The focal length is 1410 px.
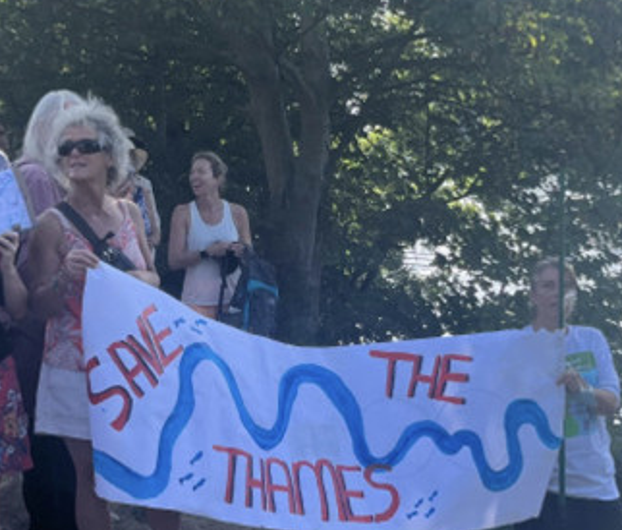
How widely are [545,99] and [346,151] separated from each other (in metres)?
2.20

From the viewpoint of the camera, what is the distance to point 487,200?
14093 millimetres

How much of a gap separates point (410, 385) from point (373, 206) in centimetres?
823

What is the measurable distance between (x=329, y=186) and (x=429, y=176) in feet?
3.33

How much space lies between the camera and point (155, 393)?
5844 mm

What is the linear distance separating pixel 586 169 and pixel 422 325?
218 centimetres

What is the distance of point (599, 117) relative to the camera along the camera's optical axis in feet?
42.7

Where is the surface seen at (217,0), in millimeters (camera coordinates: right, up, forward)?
(-742, 2073, 11328)

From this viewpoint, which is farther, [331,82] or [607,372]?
[331,82]

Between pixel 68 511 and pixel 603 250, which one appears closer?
pixel 68 511

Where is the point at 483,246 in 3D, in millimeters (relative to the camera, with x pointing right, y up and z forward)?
(1709, 176, 14097)

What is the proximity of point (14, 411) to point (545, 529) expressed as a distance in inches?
105

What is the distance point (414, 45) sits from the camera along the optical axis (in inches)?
536

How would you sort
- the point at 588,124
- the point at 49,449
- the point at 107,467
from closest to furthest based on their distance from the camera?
the point at 107,467 → the point at 49,449 → the point at 588,124

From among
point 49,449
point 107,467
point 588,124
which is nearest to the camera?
point 107,467

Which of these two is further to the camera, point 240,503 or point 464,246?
point 464,246

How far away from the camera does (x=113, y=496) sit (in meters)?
5.63

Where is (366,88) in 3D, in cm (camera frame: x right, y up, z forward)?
(52, 167, 1364)

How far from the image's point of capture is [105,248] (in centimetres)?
603

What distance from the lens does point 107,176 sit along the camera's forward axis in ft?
19.8

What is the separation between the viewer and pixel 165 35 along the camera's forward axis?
42.0 ft

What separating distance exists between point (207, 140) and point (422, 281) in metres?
2.60

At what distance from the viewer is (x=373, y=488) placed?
6.13m
